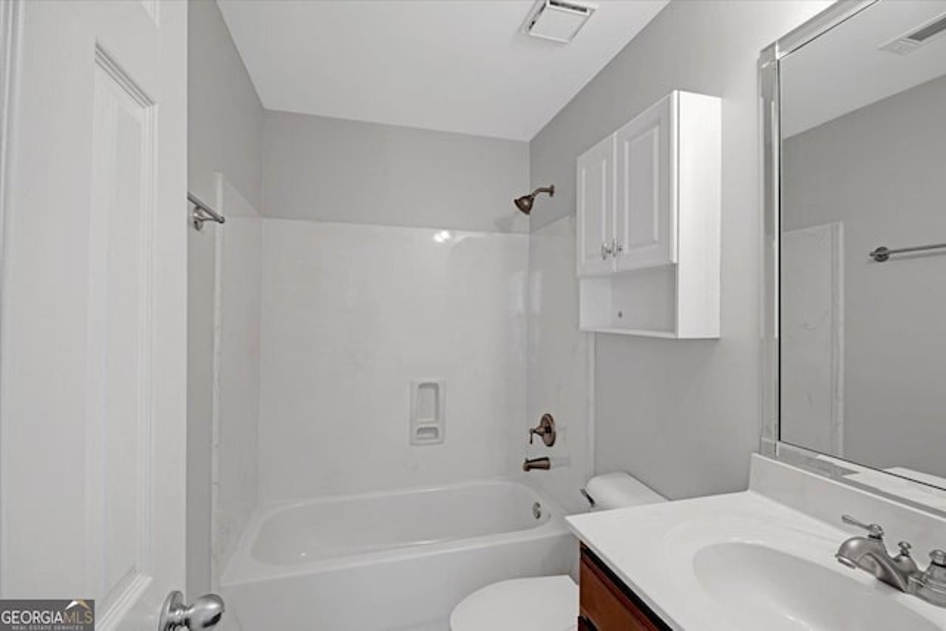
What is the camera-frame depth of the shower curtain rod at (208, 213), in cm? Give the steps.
Edge pixels: (186, 195), (225, 222)
Real span parallel to the image plane ~ 14.8 cm
Span in pixels = sqrt((225 - 186)**2 + (222 - 195)**2) = 47 px
Focal length ~ 460 px
Distance = focal length * real span / span in pixels = 460 * 14.8 / 47 = 144.9 cm
